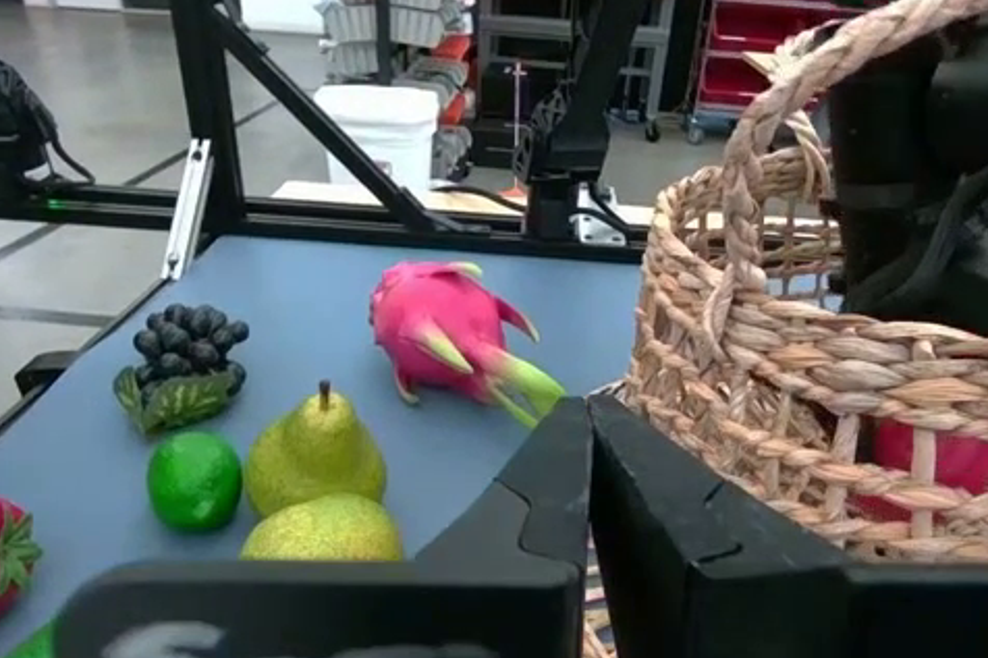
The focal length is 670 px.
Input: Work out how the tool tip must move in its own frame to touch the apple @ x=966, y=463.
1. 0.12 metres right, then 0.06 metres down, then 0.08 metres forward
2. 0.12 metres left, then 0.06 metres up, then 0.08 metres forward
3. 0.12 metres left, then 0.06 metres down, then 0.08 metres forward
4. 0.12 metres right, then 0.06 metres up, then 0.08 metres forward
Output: 1. 0.12 metres right, then 0.06 metres down, then 0.08 metres forward
